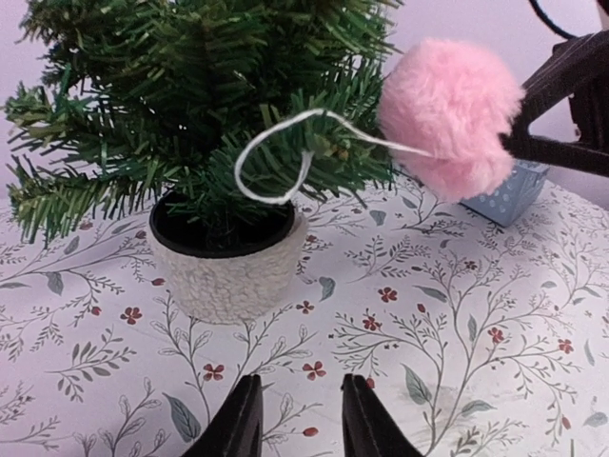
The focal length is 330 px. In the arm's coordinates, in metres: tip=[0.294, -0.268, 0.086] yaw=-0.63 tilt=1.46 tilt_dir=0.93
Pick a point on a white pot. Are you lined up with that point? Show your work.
White pot: pixel (238, 289)
Going straight down, the gripper lands: below the image
Offset right in the image ~ -0.036 m
Offset up in the image ~ 0.087 m
Image right, in the arm's axes = (cos(yaw), sin(yaw)) = (cos(-0.63), sin(-0.63)) = (0.808, -0.589)
Image up, in the arm's axes = (-sin(yaw), cos(yaw)) = (0.589, 0.808)
Move = offset right * image right + offset up * image up = -0.036 * (0.808, -0.589) + 0.087 * (0.589, 0.808) = (0.022, 0.091) m
Goal = tip + move = (0.294, -0.268) + (0.022, 0.091) = (0.316, -0.177) m
Length of the move = sqrt(0.022**2 + 0.091**2) = 0.094 m
Lined up (within 0.02 m)? 0.094 >= 0.02, so no
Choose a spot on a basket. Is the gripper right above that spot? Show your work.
Basket: pixel (501, 207)
Going straight down, the gripper lands: below the image
Offset right in the image ~ 0.248 m
Offset up in the image ~ 0.254 m
Image right, in the arm's axes = (cos(yaw), sin(yaw)) = (cos(-0.63), sin(-0.63)) = (0.808, -0.589)
Image up, in the arm's axes = (-sin(yaw), cos(yaw)) = (0.589, 0.808)
Move = offset right * image right + offset up * image up = 0.248 * (0.808, -0.589) + 0.254 * (0.589, 0.808) = (0.350, 0.059) m
Goal = tip + move = (0.294, -0.268) + (0.350, 0.059) = (0.644, -0.209) m
Length of the move = sqrt(0.350**2 + 0.059**2) = 0.355 m
Lined up (within 0.02 m)? 0.355 >= 0.02, so no
